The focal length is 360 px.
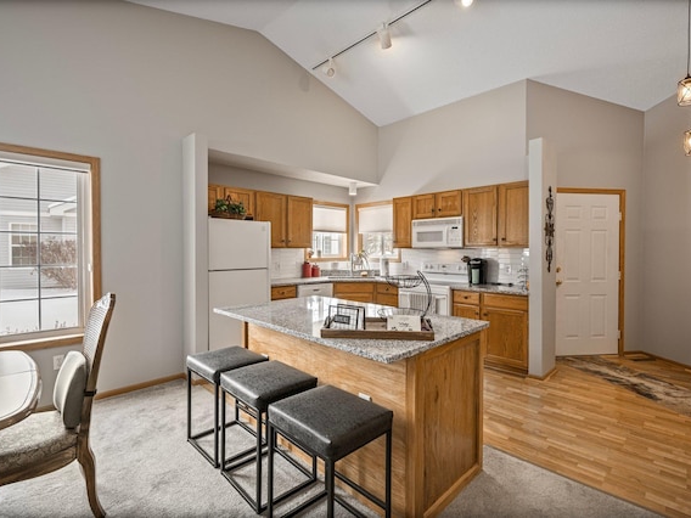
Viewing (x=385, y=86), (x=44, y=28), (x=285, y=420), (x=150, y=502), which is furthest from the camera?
(x=385, y=86)

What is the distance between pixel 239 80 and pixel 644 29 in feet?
13.7

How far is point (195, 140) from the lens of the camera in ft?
11.8

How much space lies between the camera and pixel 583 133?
4.36 metres

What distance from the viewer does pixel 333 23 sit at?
398 cm

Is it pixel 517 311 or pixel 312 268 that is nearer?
pixel 517 311

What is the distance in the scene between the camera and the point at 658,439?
251 centimetres

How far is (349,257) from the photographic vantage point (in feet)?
20.6

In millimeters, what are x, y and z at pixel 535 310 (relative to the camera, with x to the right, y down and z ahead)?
(1984, 538, 3652)

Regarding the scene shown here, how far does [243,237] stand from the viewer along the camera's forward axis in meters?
3.99

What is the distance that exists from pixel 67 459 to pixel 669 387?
486 centimetres

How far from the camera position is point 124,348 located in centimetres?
345

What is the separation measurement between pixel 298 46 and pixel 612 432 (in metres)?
5.07

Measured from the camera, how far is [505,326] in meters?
3.93

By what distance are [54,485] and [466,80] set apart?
533 centimetres

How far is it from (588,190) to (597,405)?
8.75 feet

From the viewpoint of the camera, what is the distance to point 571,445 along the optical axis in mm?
2440

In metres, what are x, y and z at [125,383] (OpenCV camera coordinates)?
(-2.09, 1.19, 3.45)

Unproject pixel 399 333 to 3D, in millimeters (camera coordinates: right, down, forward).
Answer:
(268, 369, 1745)

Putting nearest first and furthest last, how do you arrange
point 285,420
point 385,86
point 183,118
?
1. point 285,420
2. point 183,118
3. point 385,86

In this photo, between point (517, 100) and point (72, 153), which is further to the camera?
point (517, 100)

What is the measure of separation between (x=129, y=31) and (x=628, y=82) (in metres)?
5.33

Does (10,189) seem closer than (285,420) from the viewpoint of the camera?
No
